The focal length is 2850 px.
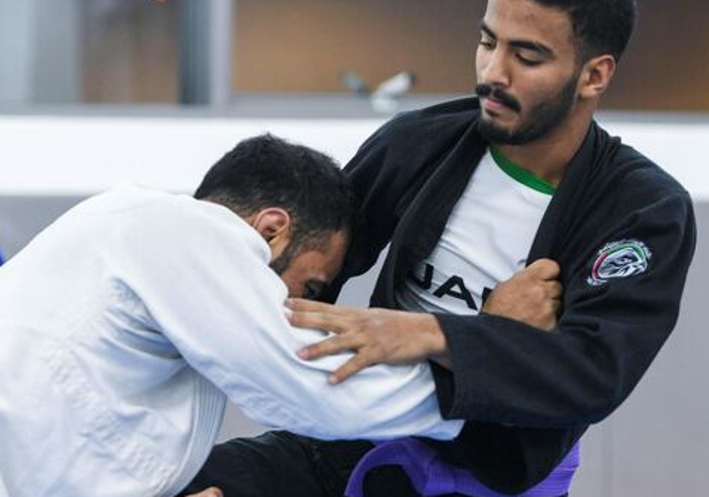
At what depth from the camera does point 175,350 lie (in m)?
3.42

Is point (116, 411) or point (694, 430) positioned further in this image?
point (694, 430)

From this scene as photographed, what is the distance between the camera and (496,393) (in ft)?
11.5

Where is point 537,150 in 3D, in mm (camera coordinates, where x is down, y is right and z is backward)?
(-144, 269, -4179)

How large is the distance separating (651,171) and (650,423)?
6565mm

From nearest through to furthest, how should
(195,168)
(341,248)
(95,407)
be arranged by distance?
(95,407), (341,248), (195,168)

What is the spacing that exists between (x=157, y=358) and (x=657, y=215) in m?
0.84

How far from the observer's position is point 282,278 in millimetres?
3712

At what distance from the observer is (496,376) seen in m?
3.53

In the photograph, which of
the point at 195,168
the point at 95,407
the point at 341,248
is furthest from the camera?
the point at 195,168

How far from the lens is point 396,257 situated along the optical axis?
4.20 metres

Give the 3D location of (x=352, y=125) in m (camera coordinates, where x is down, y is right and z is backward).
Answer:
(-0.46, -0.01, -10.56)

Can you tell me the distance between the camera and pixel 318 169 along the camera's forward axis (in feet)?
12.5

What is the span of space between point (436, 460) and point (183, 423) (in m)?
0.64

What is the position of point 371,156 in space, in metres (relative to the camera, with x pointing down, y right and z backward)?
(-0.14, 0.03, -4.43)

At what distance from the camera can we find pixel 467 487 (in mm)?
4027

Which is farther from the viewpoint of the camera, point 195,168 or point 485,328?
point 195,168

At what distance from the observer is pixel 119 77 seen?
1062 cm

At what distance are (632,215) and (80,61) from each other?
268 inches

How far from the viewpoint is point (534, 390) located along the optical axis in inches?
141

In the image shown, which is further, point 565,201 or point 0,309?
point 565,201

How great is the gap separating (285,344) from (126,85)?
24.1 feet

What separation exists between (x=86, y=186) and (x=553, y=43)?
20.1 ft
